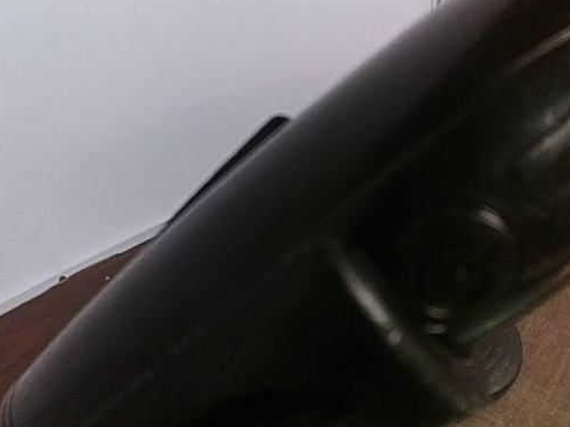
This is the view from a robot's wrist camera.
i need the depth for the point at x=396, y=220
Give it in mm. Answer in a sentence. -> The range from the camera to the point at x=396, y=220 is 38 mm.
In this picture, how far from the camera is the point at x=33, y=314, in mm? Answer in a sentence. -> The point at x=33, y=314 appears at a camera distance of 307 mm.
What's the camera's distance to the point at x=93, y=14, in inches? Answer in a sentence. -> The estimated depth of the point at x=93, y=14 from the camera is 11.4 in.
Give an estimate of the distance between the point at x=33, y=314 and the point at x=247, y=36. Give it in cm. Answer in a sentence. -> The estimated distance from the point at x=247, y=36 to the point at x=33, y=314 is 36.6 cm.
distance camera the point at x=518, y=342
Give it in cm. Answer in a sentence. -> The estimated depth of the point at x=518, y=342 from the camera is 25.1 cm.
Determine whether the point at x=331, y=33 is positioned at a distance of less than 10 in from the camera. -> Nope
